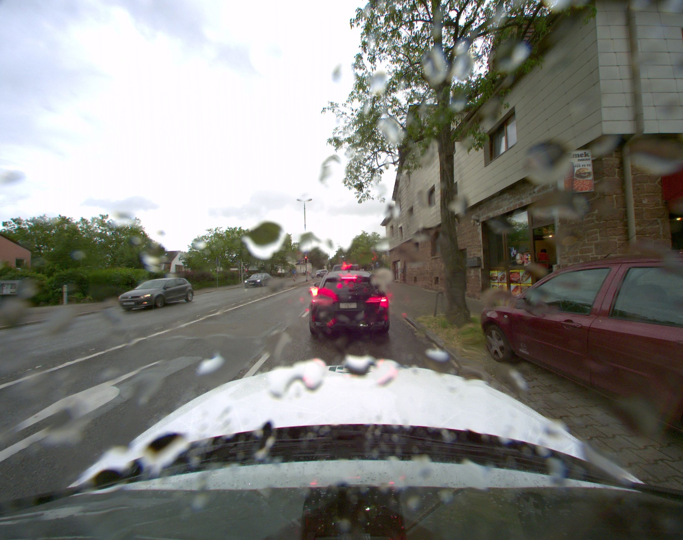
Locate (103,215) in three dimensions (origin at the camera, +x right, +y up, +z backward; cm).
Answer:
(-4838, 1039, -5086)

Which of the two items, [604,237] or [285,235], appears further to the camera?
[285,235]

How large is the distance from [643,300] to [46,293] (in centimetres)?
2675

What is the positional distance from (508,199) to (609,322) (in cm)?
711

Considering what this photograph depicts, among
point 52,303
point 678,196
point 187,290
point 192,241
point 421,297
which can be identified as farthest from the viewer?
point 192,241

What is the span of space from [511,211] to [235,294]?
1673 centimetres

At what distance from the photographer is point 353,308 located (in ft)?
17.6

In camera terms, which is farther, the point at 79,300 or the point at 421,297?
the point at 79,300

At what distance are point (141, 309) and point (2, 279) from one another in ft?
42.2

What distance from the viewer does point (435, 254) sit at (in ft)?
48.9

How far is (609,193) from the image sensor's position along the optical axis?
5.29 m

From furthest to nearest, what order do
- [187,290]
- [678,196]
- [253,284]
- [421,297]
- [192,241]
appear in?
[192,241] > [253,284] > [187,290] > [421,297] > [678,196]

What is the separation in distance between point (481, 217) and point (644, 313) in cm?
824

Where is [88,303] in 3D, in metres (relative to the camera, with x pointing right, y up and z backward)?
(-16.07, -2.13, -15.91)

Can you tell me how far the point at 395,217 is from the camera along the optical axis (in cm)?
2281

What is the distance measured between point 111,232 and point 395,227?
59.7 meters

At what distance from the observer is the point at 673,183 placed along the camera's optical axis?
16.6 feet

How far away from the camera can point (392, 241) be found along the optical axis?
2454 centimetres

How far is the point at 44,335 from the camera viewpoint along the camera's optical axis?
6.86 m

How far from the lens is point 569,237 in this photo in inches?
240

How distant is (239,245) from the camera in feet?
177

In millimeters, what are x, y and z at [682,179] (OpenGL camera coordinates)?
(6522, 1707, -4953)

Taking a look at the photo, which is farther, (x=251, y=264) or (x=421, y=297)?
(x=251, y=264)
